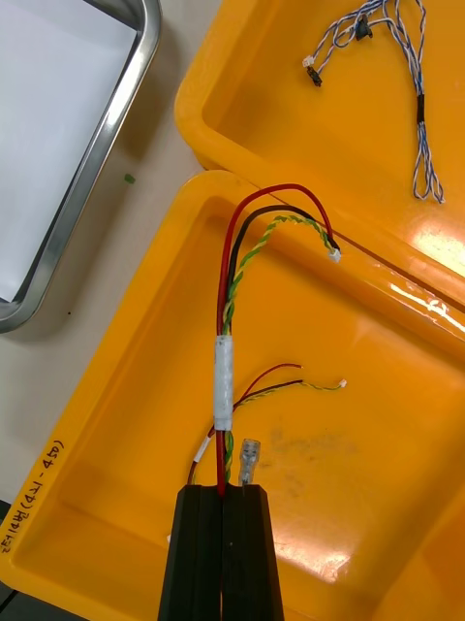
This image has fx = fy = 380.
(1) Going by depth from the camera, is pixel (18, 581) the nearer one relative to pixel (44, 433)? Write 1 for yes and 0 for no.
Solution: 1
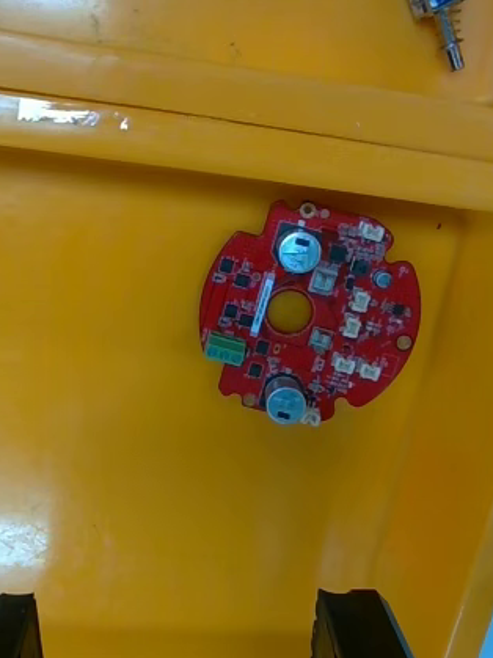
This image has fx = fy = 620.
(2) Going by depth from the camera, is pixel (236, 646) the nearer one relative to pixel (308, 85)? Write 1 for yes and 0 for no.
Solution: 0
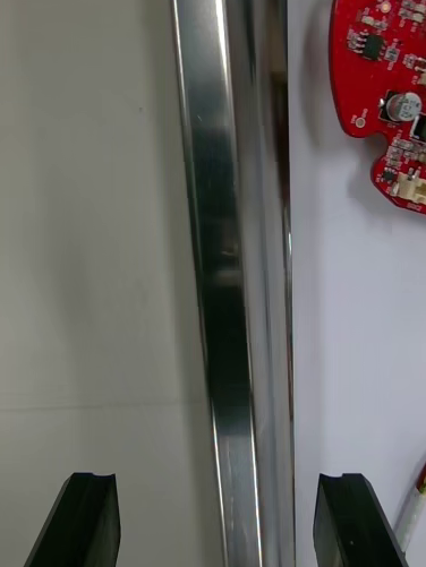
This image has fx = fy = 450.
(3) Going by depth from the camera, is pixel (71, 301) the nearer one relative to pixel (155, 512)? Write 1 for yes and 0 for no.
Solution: 1
